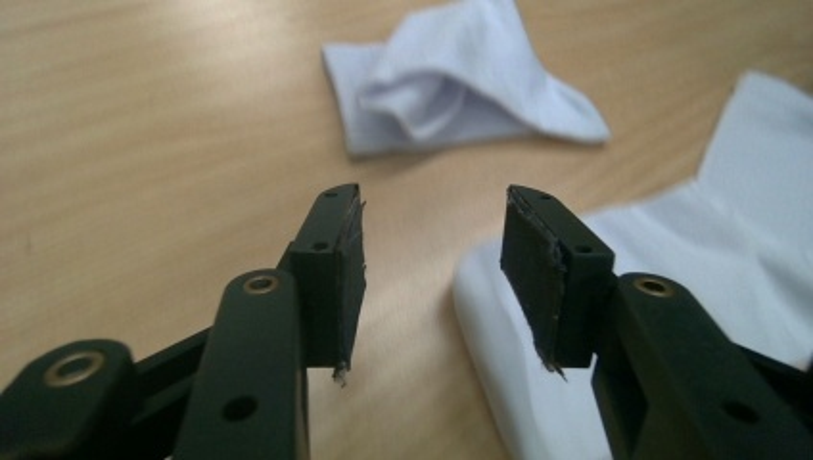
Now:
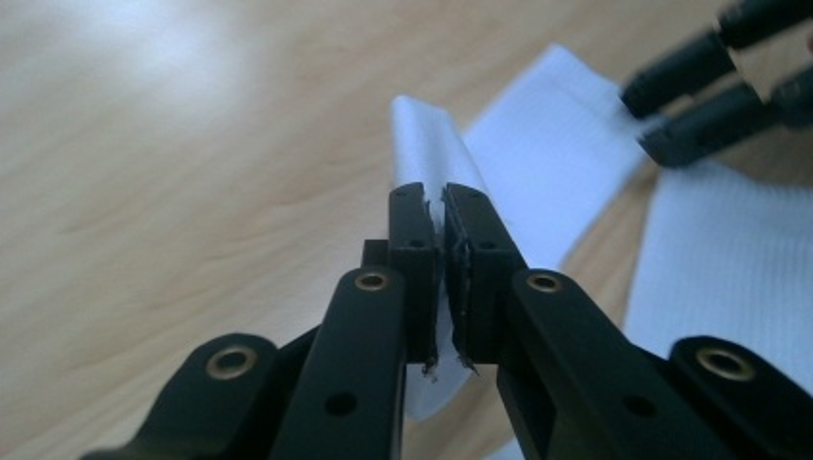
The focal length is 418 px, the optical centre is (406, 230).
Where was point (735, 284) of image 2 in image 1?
[791, 176]
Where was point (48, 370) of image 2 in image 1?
[272, 94]
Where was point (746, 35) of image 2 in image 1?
moved
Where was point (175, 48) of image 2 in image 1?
out of view
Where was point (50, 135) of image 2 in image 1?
out of view
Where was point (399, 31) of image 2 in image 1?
out of view
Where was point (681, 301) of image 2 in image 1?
[747, 173]
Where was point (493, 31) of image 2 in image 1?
out of view
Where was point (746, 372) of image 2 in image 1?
on the gripper
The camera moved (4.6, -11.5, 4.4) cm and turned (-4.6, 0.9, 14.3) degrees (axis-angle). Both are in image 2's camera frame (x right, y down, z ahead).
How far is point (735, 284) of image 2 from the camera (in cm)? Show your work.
Same point in image 1: (791, 176)
Lens distortion: small
Without the rotation = (791, 176) rotated by (4.6, -0.9, -14.3) degrees = (758, 49)
Shift in y = 49 − 284 = -235 px
Pixels from centre = 49 − 230 = -181 px
Depth = (focal length × move down − pixels from centre × move ahead) ÷ shift = (418 × (-11.5) − (-181) × 4.4) ÷ (-235) = (-4807 − (-796.4)) ÷ (-235) = -4010.6 ÷ (-235) = 17.1 cm
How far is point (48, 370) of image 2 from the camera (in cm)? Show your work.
Same point in image 1: (272, 94)
Lens distortion: small
Without the rotation = (272, 94) rotated by (4.6, -0.9, -14.3) degrees = (226, 95)
Shift in y = 95 − 370 = -275 px
Pixels from centre = 95 − 230 = -135 px
Depth = (focal length × move down − pixels from centre × move ahead) ÷ shift = (418 × (-11.5) − (-135) × 4.4) ÷ (-275) = (-4807 − (-594)) ÷ (-275) = -4213 ÷ (-275) = 15.3 cm
